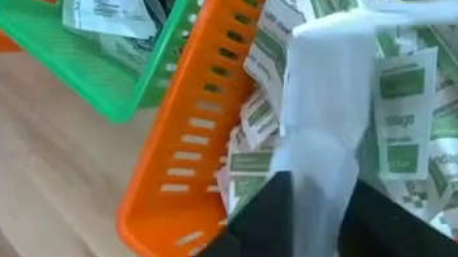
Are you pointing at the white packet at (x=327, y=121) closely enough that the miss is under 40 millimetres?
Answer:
yep
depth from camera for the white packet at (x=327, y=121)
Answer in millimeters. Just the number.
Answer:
103
